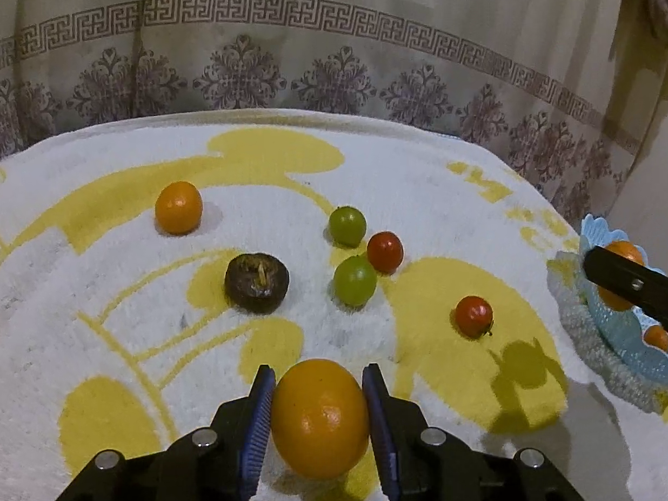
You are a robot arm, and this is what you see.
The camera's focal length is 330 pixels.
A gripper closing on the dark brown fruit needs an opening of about 39 mm.
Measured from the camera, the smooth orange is 100 mm away.
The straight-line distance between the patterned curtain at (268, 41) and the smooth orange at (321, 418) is 495 mm.
